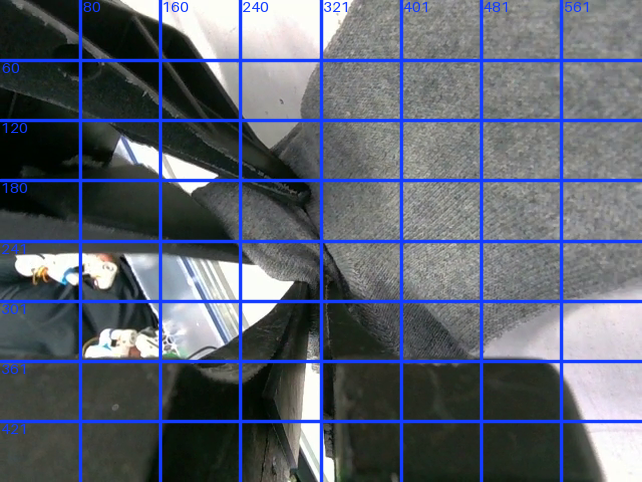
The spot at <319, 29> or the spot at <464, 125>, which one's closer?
The spot at <464, 125>, I think.
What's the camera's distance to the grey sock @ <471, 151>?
3.5in.
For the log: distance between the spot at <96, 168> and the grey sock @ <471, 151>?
It comes to 5.1in.
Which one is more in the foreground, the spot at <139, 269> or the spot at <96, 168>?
It's the spot at <96, 168>.
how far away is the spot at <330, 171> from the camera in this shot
The spot at <330, 171> sits about 5.1in away.
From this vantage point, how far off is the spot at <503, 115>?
About 3.1in.
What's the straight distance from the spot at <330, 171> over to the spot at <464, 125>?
Around 2.0in.
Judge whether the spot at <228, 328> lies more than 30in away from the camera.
No
